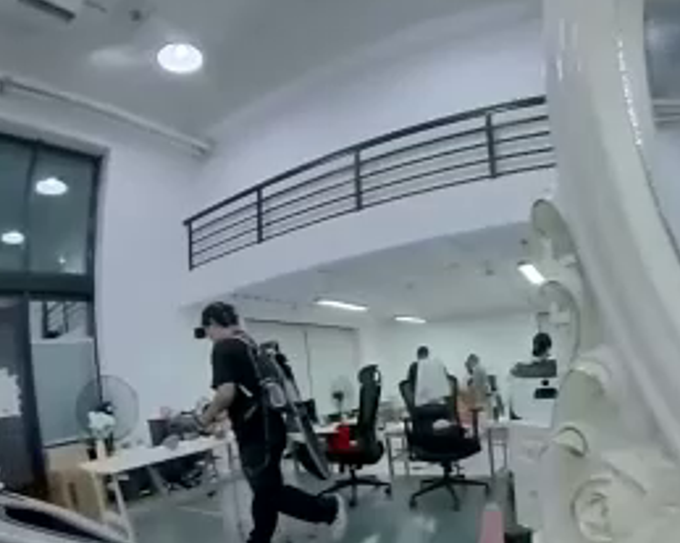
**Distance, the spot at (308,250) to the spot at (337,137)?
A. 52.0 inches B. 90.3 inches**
A. 52.0 inches

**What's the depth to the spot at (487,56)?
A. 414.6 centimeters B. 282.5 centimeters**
A. 414.6 centimeters

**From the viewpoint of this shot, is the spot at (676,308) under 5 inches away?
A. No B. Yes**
A. No

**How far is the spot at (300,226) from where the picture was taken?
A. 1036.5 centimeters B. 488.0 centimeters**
B. 488.0 centimeters

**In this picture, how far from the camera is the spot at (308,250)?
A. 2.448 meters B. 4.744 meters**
B. 4.744 meters

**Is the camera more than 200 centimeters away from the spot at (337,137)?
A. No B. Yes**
B. Yes

